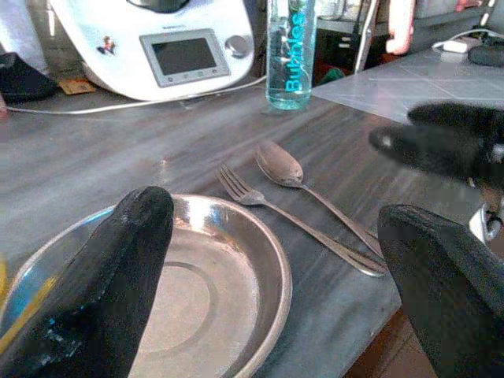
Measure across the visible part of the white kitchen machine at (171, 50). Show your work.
Actual span ≈ 27.7 cm
Endpoints: (78, 50), (253, 50)
Span in the image = 253 − 78 = 175 px
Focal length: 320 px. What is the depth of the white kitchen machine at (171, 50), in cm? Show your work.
Depth = focal length × actual span ÷ span in the image = 320 × 27.7 ÷ 175 = 50.7 cm
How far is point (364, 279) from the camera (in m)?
0.231
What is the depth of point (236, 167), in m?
0.355
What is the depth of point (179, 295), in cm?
21.3
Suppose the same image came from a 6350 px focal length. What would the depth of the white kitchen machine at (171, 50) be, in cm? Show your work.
Depth = focal length × actual span ÷ span in the image = 6350 × 27.7 ÷ 175 = 1005.1 cm
